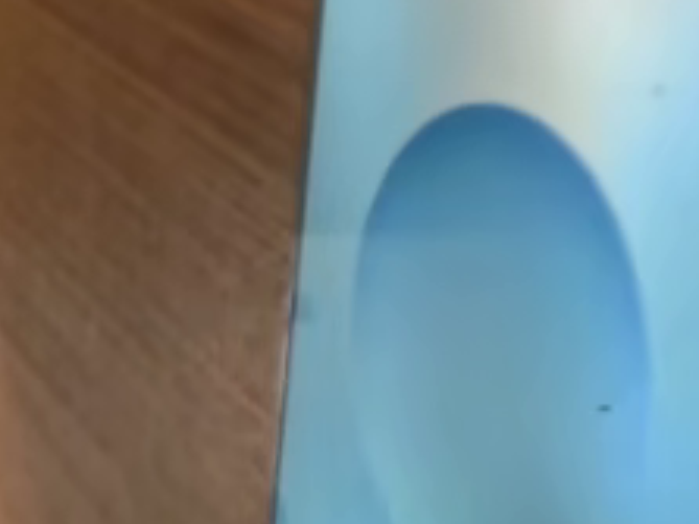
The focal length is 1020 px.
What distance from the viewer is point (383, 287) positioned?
0.102 metres

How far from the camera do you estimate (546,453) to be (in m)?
0.088

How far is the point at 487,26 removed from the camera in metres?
0.089

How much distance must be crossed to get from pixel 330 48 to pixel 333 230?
0.018 meters

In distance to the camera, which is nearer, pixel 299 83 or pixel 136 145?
pixel 299 83

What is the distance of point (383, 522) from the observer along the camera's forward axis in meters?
0.105

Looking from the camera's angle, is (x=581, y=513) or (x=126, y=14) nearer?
(x=581, y=513)

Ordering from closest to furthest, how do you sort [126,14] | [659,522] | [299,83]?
[659,522] → [299,83] → [126,14]

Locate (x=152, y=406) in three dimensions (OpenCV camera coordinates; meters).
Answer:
(-0.031, 0.022, 0.155)

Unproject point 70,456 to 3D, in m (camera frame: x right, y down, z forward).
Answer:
(-0.051, 0.035, 0.178)

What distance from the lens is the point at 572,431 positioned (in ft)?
0.280

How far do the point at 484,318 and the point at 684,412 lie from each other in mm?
20

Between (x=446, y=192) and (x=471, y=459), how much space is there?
0.079ft

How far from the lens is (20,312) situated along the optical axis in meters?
0.186

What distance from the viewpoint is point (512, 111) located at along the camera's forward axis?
0.088m

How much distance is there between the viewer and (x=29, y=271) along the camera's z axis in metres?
0.180

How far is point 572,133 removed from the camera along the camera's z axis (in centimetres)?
8.3

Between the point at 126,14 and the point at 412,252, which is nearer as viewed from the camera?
the point at 412,252

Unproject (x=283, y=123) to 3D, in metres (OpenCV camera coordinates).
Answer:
(-0.008, -0.016, 0.125)

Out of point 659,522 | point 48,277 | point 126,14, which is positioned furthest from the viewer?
point 48,277

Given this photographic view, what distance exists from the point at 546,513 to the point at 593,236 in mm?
24

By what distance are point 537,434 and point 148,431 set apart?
0.084 m
